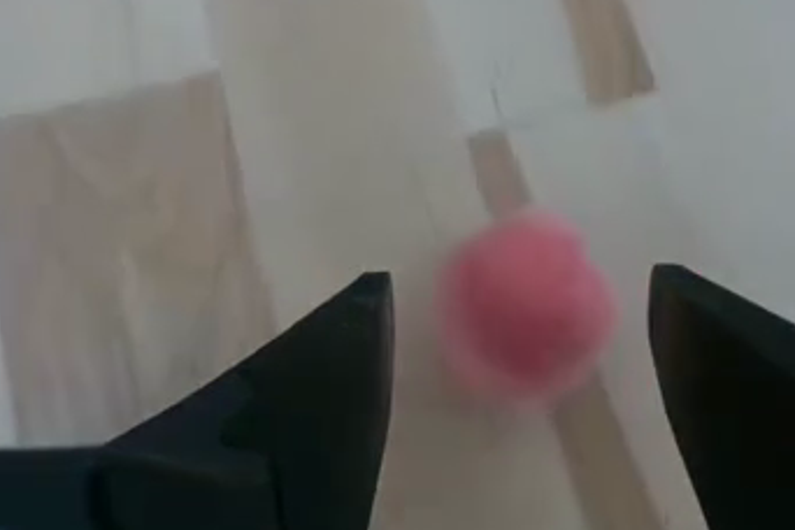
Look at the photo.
Exercise: find the lateral displacement from the fingertips to the pink round fruit. Reply in plain English. Answer: The side offset from the fingertips to the pink round fruit works out to 0.003 metres right.
What is the projected distance from the fingertips to the pink round fruit along the approach direction? Reply in plain English. Answer: Projected onto the approach axis, the distance from the fingertips to the pink round fruit comes to 0.018 metres.
